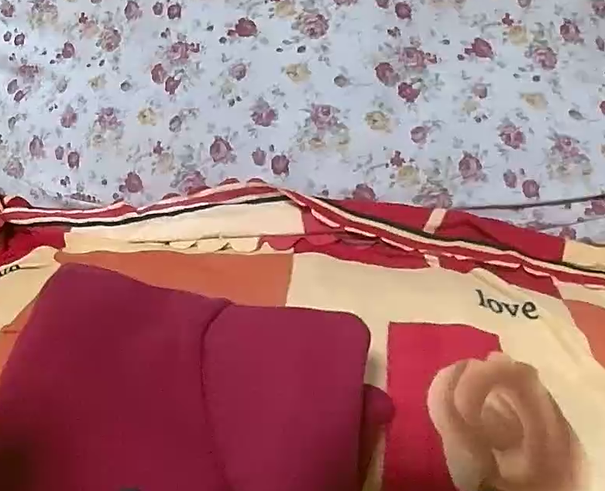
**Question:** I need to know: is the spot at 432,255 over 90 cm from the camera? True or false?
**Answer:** false

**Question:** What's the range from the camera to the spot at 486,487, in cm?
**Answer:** 20.7 cm or so.

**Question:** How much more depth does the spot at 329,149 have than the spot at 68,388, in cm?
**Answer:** Around 28.4 cm deeper.

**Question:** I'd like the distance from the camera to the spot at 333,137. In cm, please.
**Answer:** Looks like 47.8 cm.

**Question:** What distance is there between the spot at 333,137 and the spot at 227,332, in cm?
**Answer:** It's about 30.1 cm.

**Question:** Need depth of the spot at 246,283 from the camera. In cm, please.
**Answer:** Its depth is about 39.3 cm.

